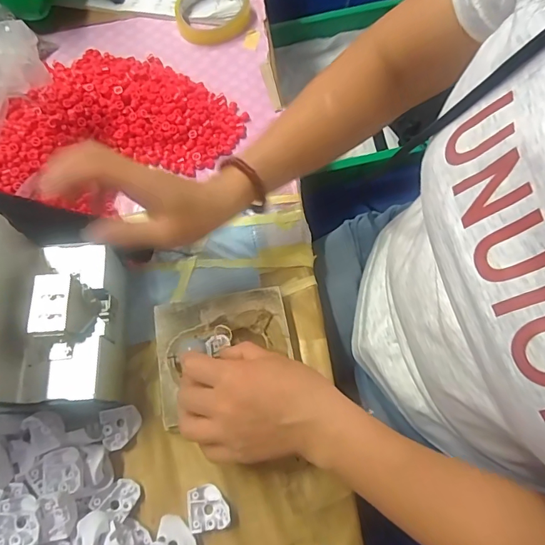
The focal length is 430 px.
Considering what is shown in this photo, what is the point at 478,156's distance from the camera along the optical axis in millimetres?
212

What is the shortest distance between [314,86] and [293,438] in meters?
0.271

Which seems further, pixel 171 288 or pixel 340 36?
pixel 340 36

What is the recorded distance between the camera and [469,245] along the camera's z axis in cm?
21.7

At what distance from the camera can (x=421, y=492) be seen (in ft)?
0.889

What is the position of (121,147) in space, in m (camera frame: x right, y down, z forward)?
(-0.167, -0.138, 0.457)

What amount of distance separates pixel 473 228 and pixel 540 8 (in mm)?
96

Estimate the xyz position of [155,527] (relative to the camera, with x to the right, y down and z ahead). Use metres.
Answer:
(-0.093, 0.201, 0.346)

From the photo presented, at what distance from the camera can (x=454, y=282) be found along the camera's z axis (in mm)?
233

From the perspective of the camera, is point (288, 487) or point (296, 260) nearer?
point (288, 487)

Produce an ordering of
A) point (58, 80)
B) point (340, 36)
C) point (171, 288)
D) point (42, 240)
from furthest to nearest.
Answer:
point (340, 36) > point (58, 80) > point (171, 288) > point (42, 240)

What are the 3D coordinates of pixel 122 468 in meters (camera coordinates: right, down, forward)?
(-0.124, 0.161, 0.358)

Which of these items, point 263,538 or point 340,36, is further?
point 340,36

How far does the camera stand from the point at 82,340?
1.042ft

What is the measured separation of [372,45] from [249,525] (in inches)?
15.28

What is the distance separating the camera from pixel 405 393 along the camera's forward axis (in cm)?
37.6

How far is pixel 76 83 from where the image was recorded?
18.44 inches

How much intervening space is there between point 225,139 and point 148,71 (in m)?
0.136

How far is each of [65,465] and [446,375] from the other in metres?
0.293

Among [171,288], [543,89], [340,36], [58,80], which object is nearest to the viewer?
[543,89]

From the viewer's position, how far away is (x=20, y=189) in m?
0.414

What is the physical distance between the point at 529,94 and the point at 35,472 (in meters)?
0.402

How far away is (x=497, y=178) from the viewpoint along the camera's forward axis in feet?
0.660
